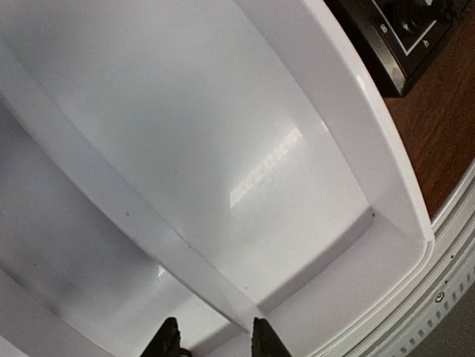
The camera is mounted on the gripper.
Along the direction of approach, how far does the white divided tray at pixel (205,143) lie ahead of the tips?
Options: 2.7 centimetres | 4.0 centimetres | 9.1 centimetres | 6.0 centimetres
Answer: 4.0 centimetres
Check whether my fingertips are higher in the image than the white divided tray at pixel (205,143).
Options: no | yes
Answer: no
